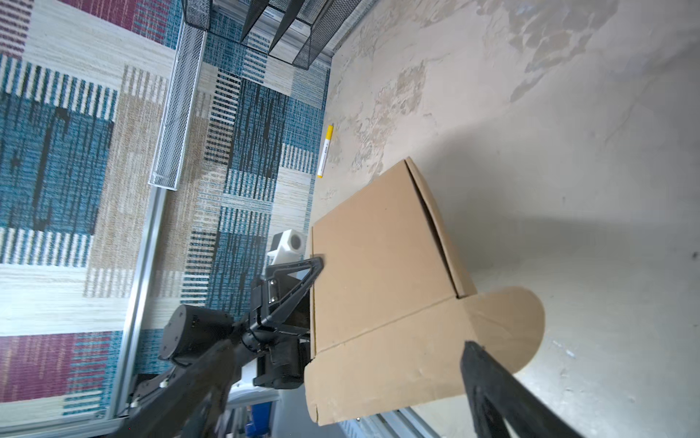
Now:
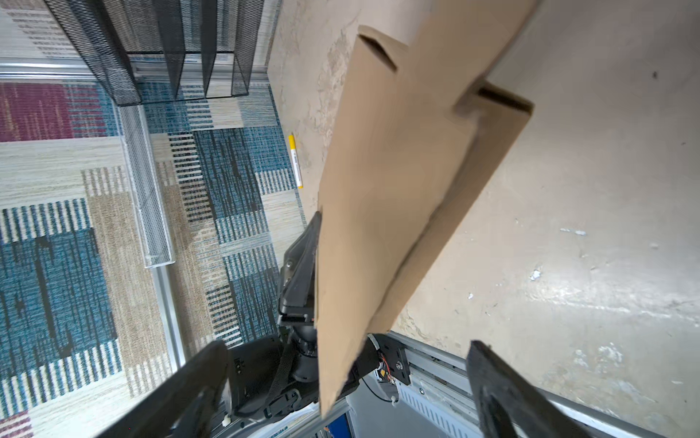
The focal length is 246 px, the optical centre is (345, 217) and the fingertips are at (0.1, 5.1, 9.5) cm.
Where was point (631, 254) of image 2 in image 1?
[607, 395]
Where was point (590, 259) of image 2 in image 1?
[569, 381]
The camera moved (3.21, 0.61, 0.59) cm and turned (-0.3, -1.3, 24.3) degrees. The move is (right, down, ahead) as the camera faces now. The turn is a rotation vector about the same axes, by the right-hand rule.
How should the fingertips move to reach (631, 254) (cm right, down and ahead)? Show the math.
Match in image 1: (607, 395)
Lens distortion: small, but non-square pixels can throw off triangulation
Depth ≈ 17.1 cm
Right of the camera ≈ 19.9 cm
Down from the camera ≈ 2.4 cm
From the fingertips = (right, down, depth) - fingertips = (19.9, 2.4, 17.1) - (0.1, 5.1, 9.5) = (19.8, -2.7, 7.6) cm
Between the fingers? no
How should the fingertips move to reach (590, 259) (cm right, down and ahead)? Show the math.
Match in image 1: (569, 381)
Lens distortion: small, but non-square pixels can throw off triangulation
Depth ≈ 19.0 cm
Right of the camera ≈ 19.0 cm
Down from the camera ≈ 3.1 cm
From the fingertips = (right, down, depth) - fingertips = (19.0, 3.1, 19.0) - (0.1, 5.1, 9.5) = (18.9, -2.0, 9.5) cm
Between the fingers? no
